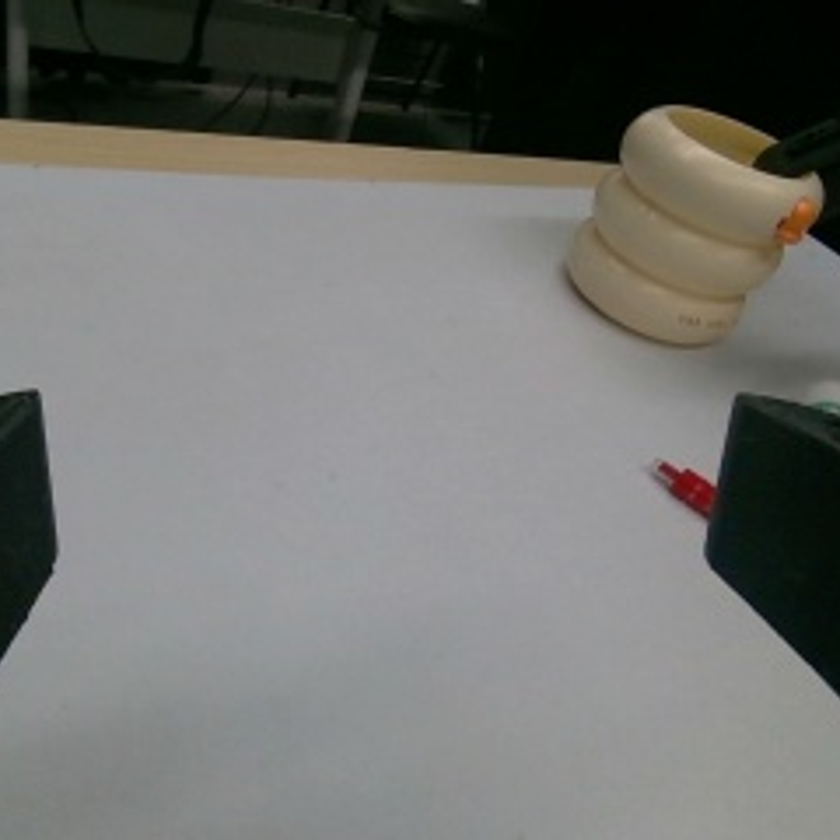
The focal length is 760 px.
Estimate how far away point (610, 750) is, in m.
0.223
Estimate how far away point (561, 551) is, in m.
0.279
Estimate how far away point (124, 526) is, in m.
0.238
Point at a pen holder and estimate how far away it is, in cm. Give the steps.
Location: (691, 229)
Edges: (600, 183), (775, 270)
Size in pixels = sqrt((775 - 600)**2 + (270 - 183)**2) = 195 px
True size ~ 9.9 cm
Depth = focal length * true size / size in pixels = 760 * 9.9 / 195 = 38.6 cm
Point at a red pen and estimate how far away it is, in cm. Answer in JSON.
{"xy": [691, 488], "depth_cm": 31.7}
